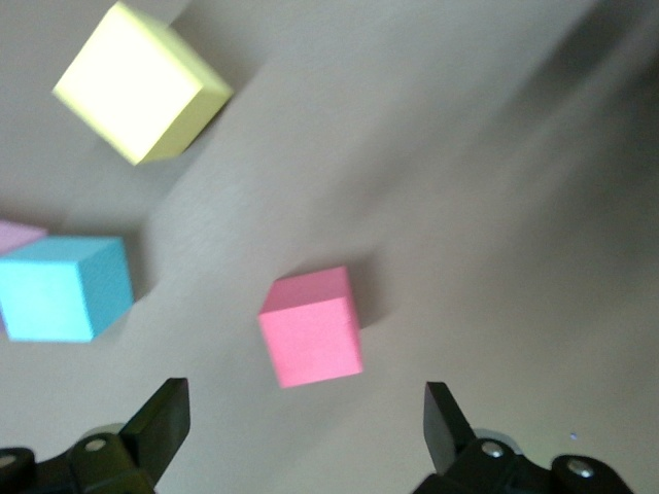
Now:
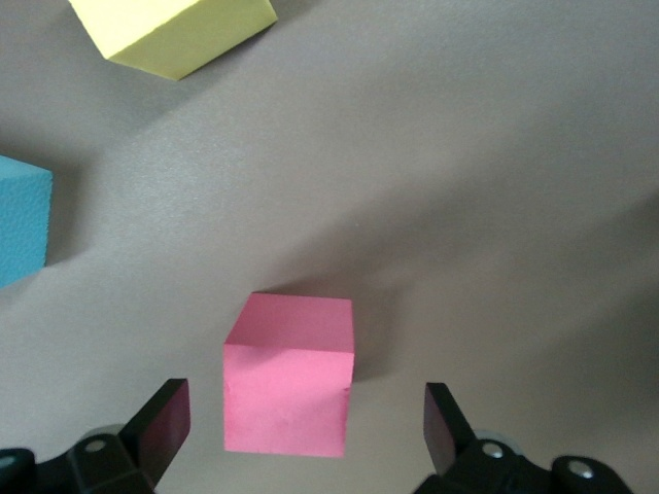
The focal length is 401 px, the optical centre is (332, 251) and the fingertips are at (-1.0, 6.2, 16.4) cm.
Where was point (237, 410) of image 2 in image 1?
[279, 357]
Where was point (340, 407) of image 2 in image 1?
[349, 336]
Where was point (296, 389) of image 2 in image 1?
[315, 331]
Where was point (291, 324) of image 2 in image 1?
[303, 291]
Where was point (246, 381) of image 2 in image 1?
[280, 336]
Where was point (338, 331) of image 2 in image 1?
[336, 286]
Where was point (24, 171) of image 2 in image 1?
[105, 243]
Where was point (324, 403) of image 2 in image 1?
[337, 336]
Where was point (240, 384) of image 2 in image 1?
[276, 339]
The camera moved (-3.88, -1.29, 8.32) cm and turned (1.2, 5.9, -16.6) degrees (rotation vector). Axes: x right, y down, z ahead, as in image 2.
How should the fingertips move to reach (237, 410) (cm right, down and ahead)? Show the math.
Same point in image 1: (279, 357)
Lens distortion: small
Corrected for the turn = (279, 357) rotated by (-1.2, -5.9, 16.6) degrees = (206, 342)
Disparity in y = 342 - 410 = -68 px
Pixels from centre = 342 - 251 = 91 px
Depth = (focal length · move down - pixels from centre · move ahead) / disparity = (401 · (-1.29) - 91 · 8.32) / (-68) = (-517.29 - 757.12) / (-68) = -1274.41 / (-68) = 18.7 cm
Right of the camera = (x - centre x) · depth / focal length = (237 - 332) · 18.7 / 401 = -4.4 cm
Down from the camera = (y - centre y) · depth / focal length = (410 - 251) · 18.7 / 401 = 7.4 cm
From the fingertips = (right, down, depth) - fingertips = (-4.4, 7.4, 18.7) - (-1.0, 6.2, 16.4) = (-3.4, 1.2, 2.3) cm
If I closed now, would that point be between the fingertips? no
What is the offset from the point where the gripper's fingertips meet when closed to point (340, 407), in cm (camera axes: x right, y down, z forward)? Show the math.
Same point in image 1: (349, 336)
Lens distortion: small
Corrected for the turn = (349, 336) rotated by (-1.2, -5.9, 16.6) degrees = (282, 340)
Disparity in y = 340 - 407 = -67 px
Pixels from centre = 340 - 251 = 89 px
Depth = (focal length · move down - pixels from centre · move ahead) / disparity = (401 · (-1.29) - 89 · 8.32) / (-67) = (-517.29 - 740.48) / (-67) = -1257.77 / (-67) = 18.8 cm
Right of the camera = (x - centre x) · depth / focal length = (340 - 332) · 18.8 / 401 = 0.4 cm
Down from the camera = (y - centre y) · depth / focal length = (407 - 251) · 18.8 / 401 = 7.3 cm
From the fingertips = (right, down, depth) - fingertips = (0.4, 7.3, 18.8) - (-1.0, 6.2, 16.4) = (1.4, 1.1, 2.4) cm
If I closed now, would that point be between the fingertips? no
